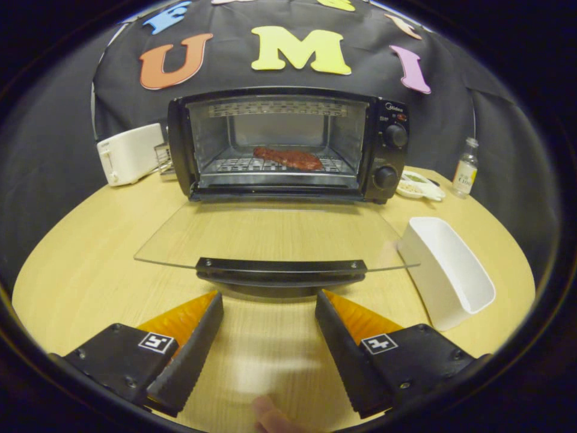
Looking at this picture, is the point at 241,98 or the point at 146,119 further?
the point at 146,119

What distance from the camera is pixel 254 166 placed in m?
0.312

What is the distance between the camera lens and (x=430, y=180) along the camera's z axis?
0.485 m

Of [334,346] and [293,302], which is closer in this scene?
[334,346]

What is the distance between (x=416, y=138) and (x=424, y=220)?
0.669 meters

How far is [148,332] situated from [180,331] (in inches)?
0.81

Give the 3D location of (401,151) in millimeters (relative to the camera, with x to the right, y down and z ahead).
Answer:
(175, -113, 243)

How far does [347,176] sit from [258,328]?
0.878ft

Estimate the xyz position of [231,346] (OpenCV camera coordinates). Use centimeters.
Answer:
(-4.1, 11.2, 10.8)

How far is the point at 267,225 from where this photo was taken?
25.9cm

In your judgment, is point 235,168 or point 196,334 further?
point 235,168

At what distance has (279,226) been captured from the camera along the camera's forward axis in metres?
0.259

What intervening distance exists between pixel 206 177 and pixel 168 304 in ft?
0.741

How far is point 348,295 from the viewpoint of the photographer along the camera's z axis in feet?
0.524

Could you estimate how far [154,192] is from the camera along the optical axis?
0.353 metres

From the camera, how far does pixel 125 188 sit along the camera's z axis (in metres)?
0.380

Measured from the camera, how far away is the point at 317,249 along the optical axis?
0.220m

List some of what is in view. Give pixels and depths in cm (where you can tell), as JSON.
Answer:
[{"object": "round wooden table", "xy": [81, 270]}, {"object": "black toaster oven", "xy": [387, 151], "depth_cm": 24.4}, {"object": "little glass bottle", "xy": [466, 169]}, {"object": "white toaster", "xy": [130, 153], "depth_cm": 34.8}, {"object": "small dish", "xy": [421, 185], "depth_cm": 39.3}, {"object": "black door handle", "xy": [280, 269], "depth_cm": 13.8}]
